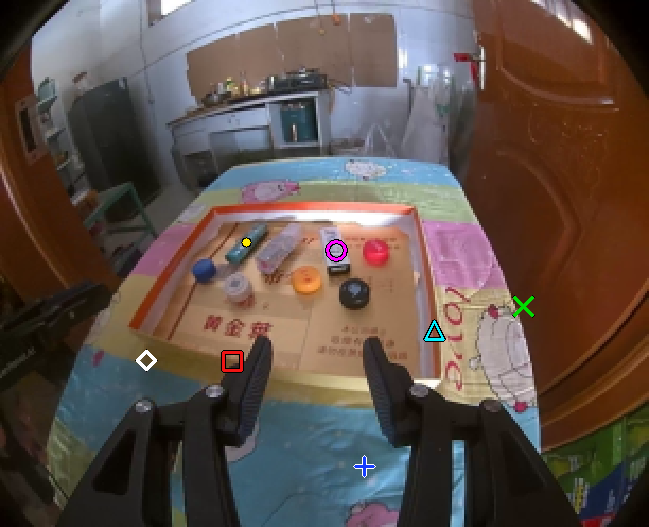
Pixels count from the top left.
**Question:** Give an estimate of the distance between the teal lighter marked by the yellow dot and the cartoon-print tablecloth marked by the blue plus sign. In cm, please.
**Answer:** 27.4

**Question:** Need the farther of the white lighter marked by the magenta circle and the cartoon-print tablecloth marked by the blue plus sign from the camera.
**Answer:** white lighter

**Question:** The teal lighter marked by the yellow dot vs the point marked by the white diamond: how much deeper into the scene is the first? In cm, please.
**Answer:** 9.1

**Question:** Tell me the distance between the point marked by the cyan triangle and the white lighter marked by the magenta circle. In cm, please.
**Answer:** 13.8

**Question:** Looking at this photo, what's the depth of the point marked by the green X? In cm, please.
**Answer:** 48.3

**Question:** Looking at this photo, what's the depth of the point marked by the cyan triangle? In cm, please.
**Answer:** 18.8

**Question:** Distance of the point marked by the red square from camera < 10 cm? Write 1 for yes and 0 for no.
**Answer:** 0

